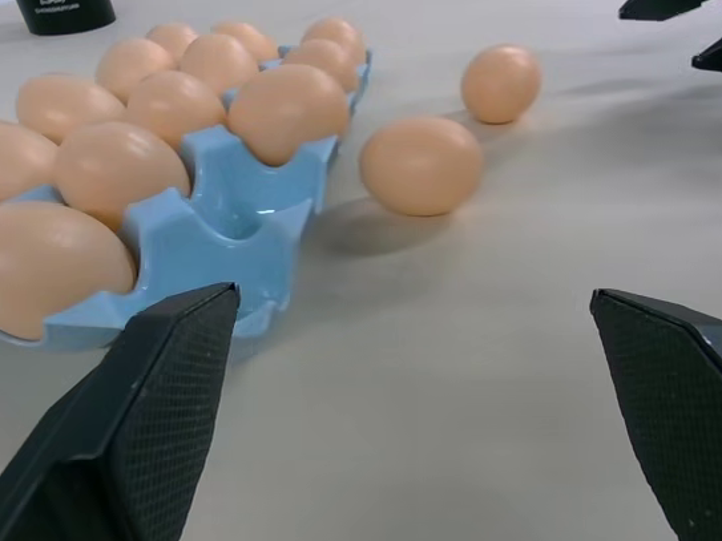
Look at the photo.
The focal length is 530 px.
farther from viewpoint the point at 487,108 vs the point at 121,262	the point at 487,108
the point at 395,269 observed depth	0.196 m
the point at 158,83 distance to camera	0.220 m
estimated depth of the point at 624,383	0.089 m
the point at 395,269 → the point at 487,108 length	0.130 m
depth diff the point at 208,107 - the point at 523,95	-0.047 m
